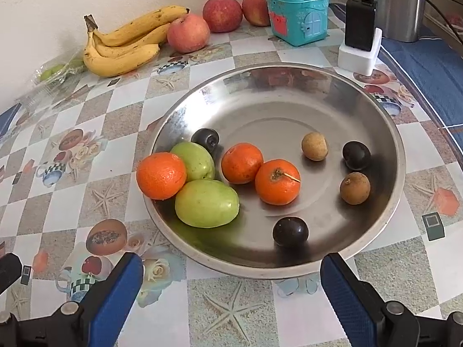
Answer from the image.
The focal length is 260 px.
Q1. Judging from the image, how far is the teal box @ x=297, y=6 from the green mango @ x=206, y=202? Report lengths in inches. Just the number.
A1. 11.7

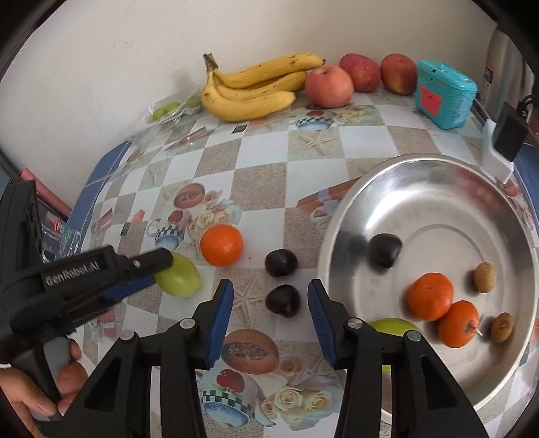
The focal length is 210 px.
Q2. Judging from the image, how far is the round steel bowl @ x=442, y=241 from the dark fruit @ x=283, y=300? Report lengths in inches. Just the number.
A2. 6.1

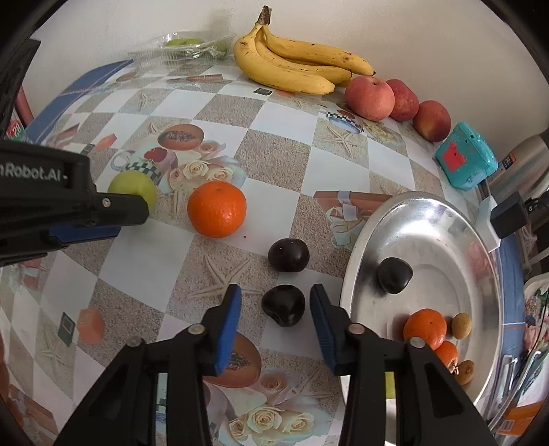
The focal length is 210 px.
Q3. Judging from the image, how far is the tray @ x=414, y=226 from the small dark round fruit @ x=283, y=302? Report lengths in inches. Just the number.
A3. 5.9

